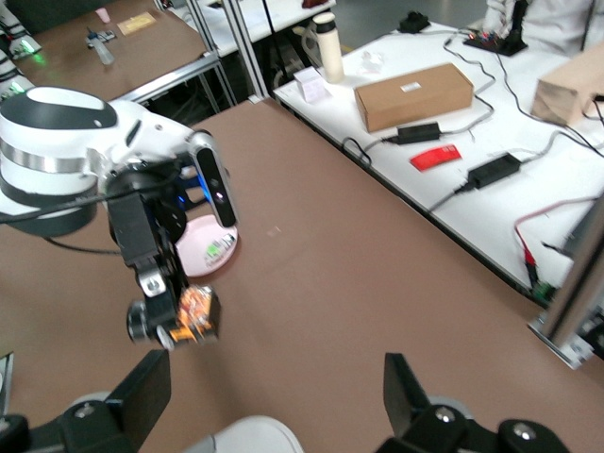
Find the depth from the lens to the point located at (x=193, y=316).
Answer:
about 36cm
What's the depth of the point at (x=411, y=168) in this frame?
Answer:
about 91cm
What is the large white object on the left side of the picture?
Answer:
It is a white robot arm with dark grey parts.
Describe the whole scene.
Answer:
A white robot arm with a black gripper holds a small shiny orange and dark package above a brown tabletop, near a pink dish. Behind it, a white table holds a cardboard box, a bottle, cables and black adapters. Black gripper parts show along the bottom edge of the view.
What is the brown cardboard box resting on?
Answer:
A white table
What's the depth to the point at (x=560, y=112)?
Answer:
about 87cm
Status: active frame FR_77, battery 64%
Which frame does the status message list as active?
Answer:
The active frame is FR_77.
